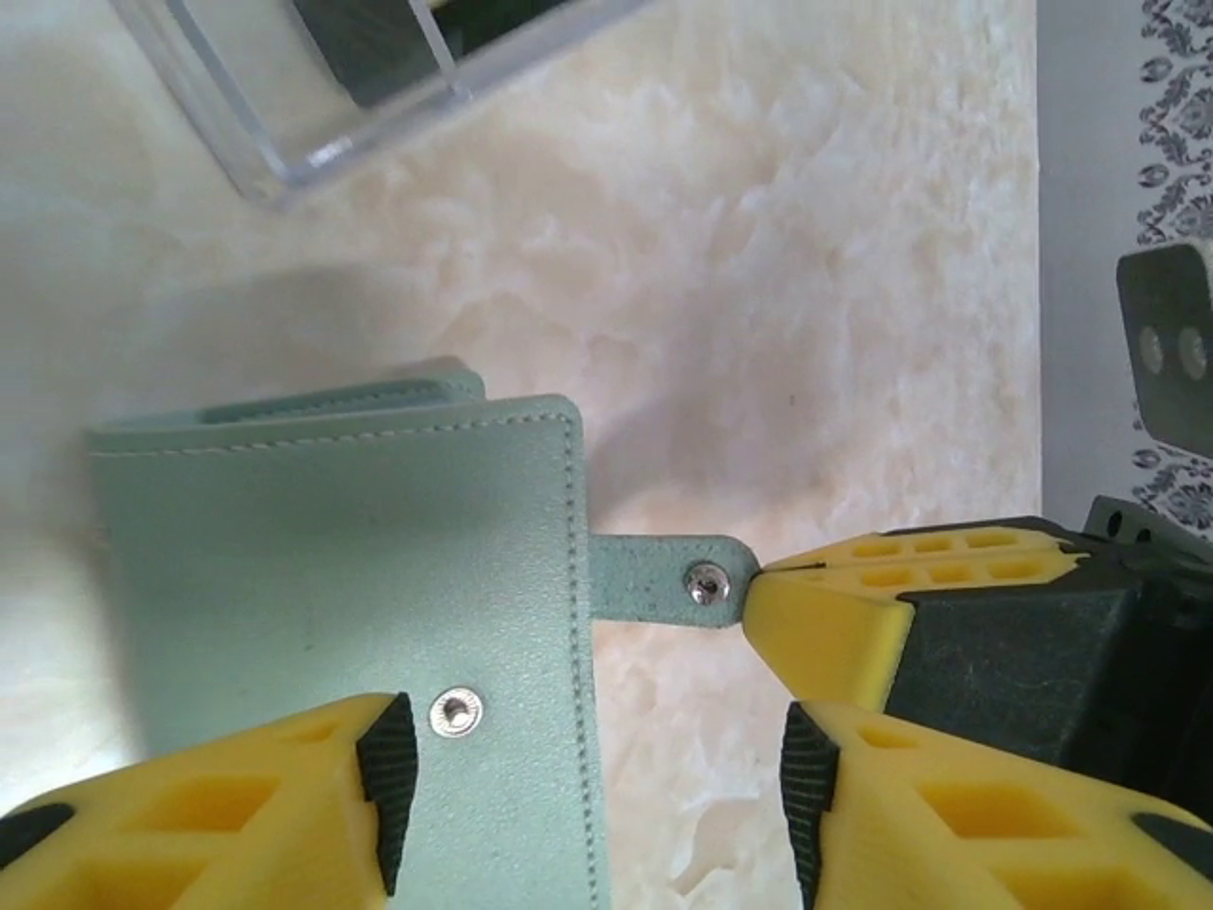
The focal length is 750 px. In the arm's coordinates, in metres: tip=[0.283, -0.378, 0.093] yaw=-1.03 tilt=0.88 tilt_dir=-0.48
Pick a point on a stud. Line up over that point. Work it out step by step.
Stud: pixel (455, 711)
Spot straight below the gripper: (412, 657)
Offset right in the picture ≈ 0.007 m
Offset up in the picture ≈ -0.011 m
Picture right, in the arm's axes = (cos(yaw), sin(yaw)) = (cos(-1.03), sin(-1.03)) = (0.515, -0.857)
Picture up, in the arm's axes = (-sin(yaw), cos(yaw)) = (0.857, 0.515)
Move = offset right * picture right + offset up * picture up = 0.007 * (0.515, -0.857) + (-0.011) * (0.857, 0.515) = (-0.006, -0.012) m
Goal = tip + move = (0.283, -0.378) + (-0.006, -0.012) = (0.277, -0.390) m
Length of the move = sqrt((-0.006)^2 + (-0.012)^2) = 0.013 m
Lined up before moving (within 0.02 m)? 0.013 < 0.02, so yes
